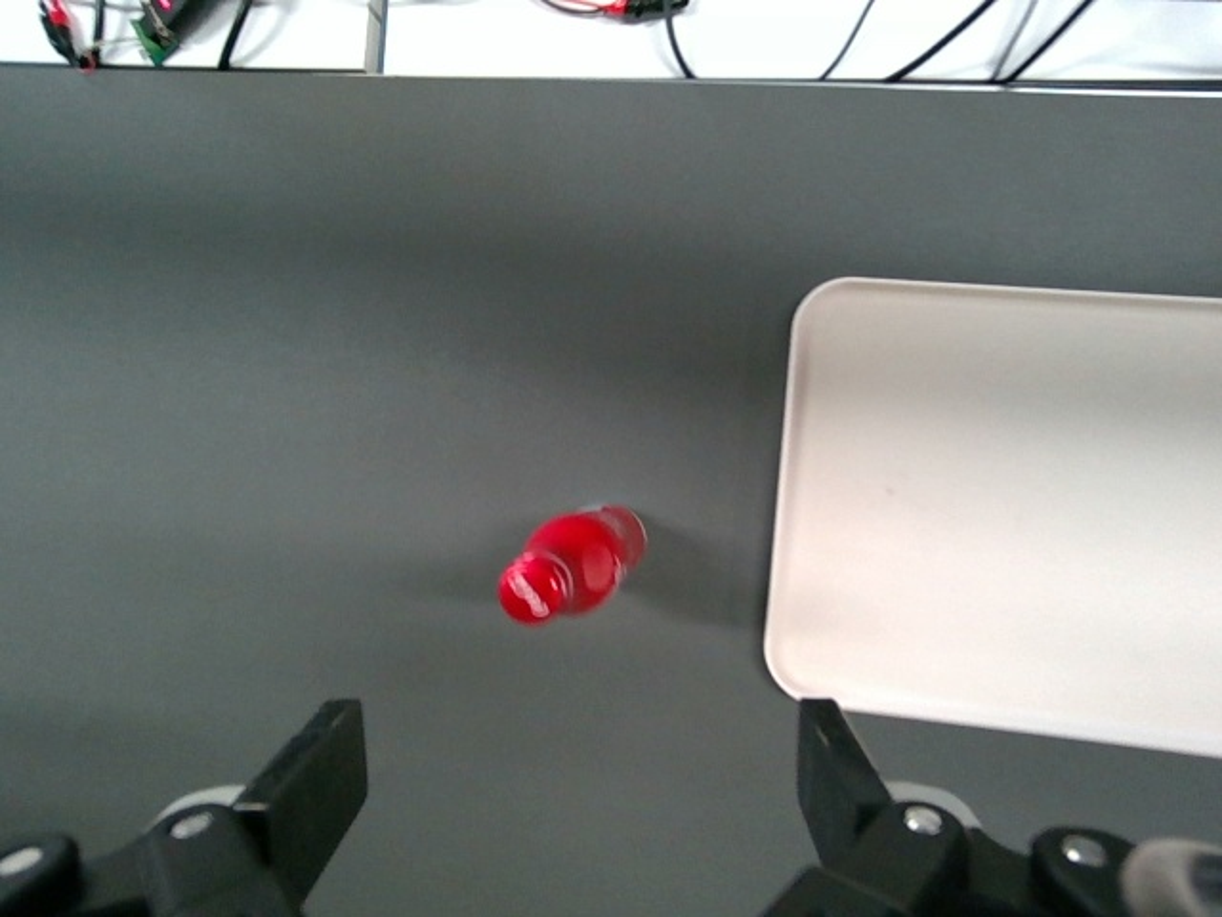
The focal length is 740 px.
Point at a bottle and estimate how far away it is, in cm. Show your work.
Pixel: (569, 564)
Opposite edges: (537, 530), (606, 599)
Size in pixels = √((606 − 537)² + (599 − 530)²) = 98 px
Physical size ≈ 4.7 cm
Distance from the camera = focal length × physical size ÷ size in pixels = 740 × 4.7 ÷ 98 = 35.5 cm
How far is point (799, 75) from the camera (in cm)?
47.0
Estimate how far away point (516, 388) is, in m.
0.485
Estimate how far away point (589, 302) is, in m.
0.480
